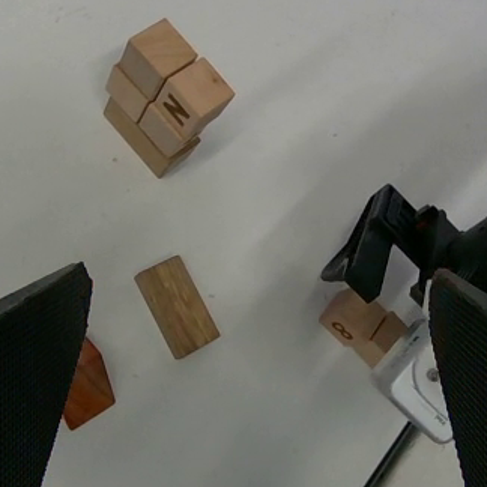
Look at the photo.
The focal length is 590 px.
Q1. to avoid bumping into the reddish-brown block located at <86, 384>, should the gripper go left or right?
A1. Right

Q2. Compared with the reddish-brown block located at <86, 384>, is the tan cuboid down or up in the picture?
A2. Up

Q3. Which horizontal direction does the tan cuboid take toward the reddish-brown block located at <86, 384> in this image, right or left?
A3. Left

